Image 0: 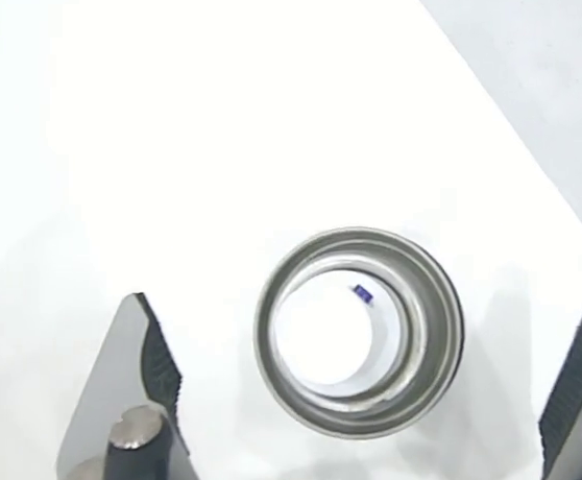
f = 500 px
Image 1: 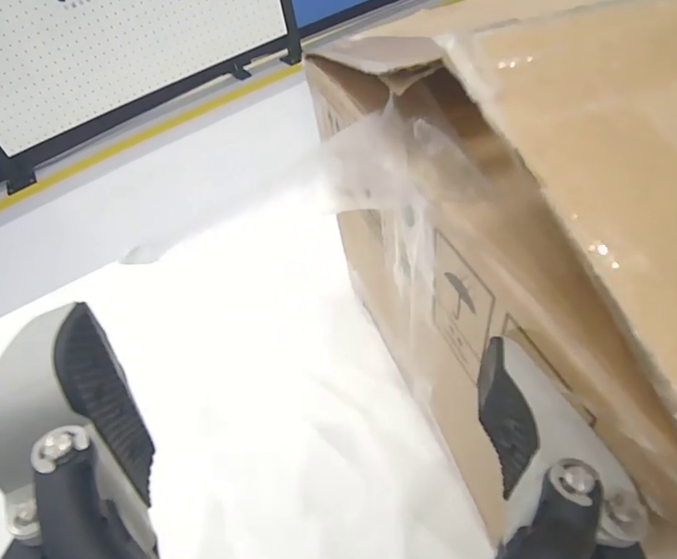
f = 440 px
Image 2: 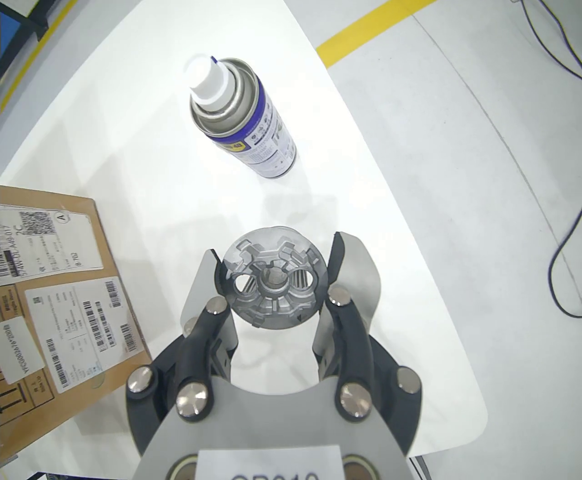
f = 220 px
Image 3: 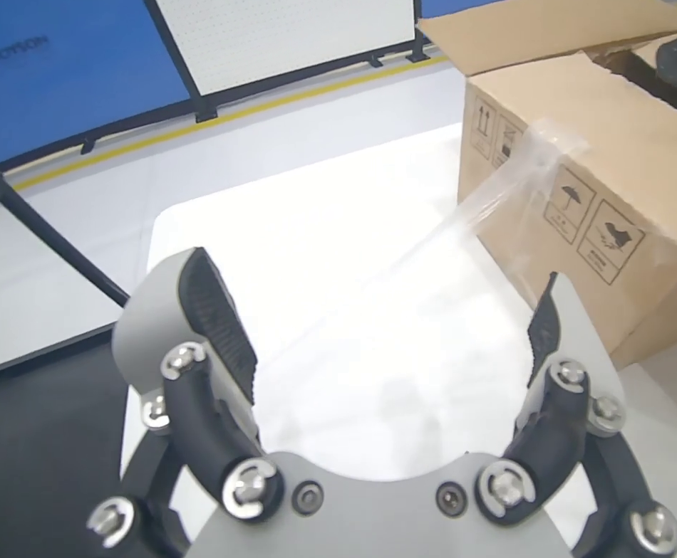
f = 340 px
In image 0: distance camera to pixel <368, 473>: 18.6 cm
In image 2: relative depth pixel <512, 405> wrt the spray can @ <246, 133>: 52.1 cm
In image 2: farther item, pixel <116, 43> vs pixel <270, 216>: pixel <116, 43>
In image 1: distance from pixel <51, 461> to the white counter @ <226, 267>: 30.7 cm
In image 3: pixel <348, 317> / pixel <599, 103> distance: 28.0 cm
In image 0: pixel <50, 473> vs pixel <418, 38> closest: pixel <418, 38>
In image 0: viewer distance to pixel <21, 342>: 24.2 cm
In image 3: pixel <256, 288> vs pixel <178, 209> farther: pixel <178, 209>
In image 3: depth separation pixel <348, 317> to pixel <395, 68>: 187.4 cm
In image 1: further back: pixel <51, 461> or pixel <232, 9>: pixel <232, 9>
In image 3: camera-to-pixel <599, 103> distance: 22.0 cm
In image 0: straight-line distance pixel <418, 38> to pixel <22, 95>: 18.4 cm
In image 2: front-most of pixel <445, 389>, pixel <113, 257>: pixel <445, 389>
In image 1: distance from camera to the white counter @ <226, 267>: 37.0 cm
